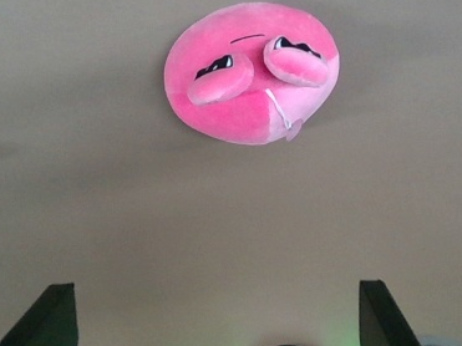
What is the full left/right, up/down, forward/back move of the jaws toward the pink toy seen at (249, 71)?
13 millimeters right; 68 millimeters up; 249 millimeters forward
